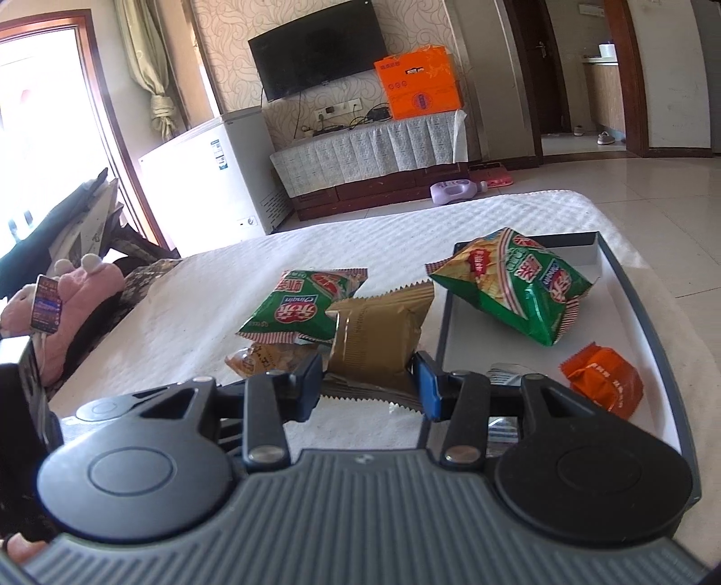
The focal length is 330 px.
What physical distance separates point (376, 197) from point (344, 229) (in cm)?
151.4

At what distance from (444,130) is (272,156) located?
111.4cm

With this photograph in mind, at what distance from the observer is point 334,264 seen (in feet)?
1.667

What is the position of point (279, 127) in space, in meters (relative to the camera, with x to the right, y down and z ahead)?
(-0.671, -1.129, 2.333)

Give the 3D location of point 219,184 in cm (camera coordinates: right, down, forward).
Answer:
(-96.4, -58.4, 198.4)

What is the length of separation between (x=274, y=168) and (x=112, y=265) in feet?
5.853

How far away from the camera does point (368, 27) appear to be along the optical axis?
1.744 meters

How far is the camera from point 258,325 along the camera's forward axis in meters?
0.318

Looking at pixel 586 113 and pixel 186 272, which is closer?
pixel 186 272

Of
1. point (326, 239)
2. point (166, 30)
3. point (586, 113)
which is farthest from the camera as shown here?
point (586, 113)

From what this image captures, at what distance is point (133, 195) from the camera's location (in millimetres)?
2122

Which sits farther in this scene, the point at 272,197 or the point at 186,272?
the point at 272,197

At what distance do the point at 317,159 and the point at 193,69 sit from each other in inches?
59.30

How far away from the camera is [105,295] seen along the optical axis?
592mm

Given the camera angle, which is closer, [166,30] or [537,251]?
[537,251]

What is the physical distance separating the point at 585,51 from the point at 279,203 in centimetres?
337.7

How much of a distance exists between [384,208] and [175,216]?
5.137 feet

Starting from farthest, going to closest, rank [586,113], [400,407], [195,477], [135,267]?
[586,113] → [135,267] → [400,407] → [195,477]

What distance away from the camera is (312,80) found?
2.037 metres

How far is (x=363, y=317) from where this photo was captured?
0.131m

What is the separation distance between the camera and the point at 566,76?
251.2cm

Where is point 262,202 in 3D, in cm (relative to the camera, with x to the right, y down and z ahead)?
(-69.4, -47.8, 212.2)

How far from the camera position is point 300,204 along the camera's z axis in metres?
2.240
